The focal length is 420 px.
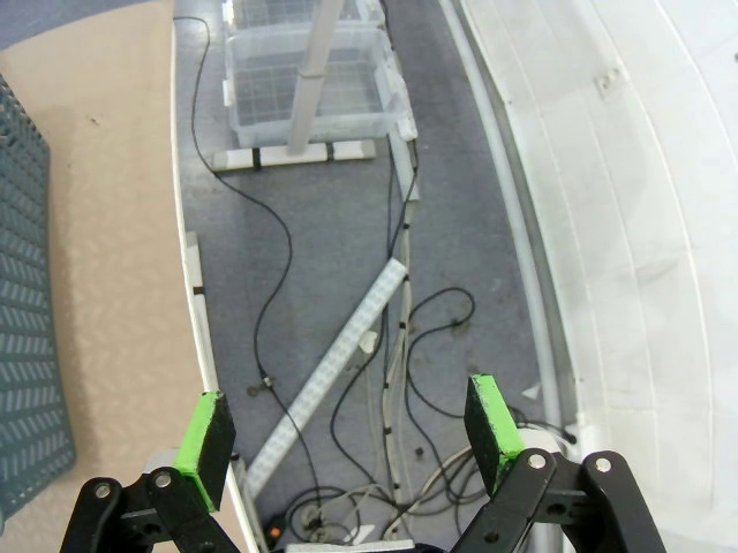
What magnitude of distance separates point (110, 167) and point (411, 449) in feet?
3.70

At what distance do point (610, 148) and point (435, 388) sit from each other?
2.849 feet

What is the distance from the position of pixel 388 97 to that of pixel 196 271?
807 mm

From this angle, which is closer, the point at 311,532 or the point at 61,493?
the point at 61,493

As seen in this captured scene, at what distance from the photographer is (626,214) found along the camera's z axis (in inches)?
38.05

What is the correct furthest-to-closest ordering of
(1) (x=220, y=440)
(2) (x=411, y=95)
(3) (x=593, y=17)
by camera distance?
(2) (x=411, y=95), (3) (x=593, y=17), (1) (x=220, y=440)

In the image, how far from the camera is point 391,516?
1.14 metres

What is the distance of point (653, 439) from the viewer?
0.93 metres

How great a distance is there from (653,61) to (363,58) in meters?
0.96

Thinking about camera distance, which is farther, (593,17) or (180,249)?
(593,17)

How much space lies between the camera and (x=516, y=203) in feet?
4.58

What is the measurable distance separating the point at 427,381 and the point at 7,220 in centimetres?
116.4

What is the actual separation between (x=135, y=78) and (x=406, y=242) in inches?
41.27

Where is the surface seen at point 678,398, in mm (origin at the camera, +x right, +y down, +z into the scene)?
(802, 288, 851)

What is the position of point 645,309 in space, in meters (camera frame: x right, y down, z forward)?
(0.736, 0.059, 0.951)

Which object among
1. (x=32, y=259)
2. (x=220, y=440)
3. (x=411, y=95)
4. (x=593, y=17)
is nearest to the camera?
(x=220, y=440)

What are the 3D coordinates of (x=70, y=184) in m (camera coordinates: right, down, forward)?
(-0.244, -0.084, 0.276)

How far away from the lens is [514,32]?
1.22 metres

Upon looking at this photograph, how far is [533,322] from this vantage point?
135.1 cm

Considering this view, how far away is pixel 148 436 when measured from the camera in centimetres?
26.4

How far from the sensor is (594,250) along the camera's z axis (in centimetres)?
111.0

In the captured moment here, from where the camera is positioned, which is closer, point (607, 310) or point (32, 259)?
point (32, 259)

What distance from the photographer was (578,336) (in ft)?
4.03
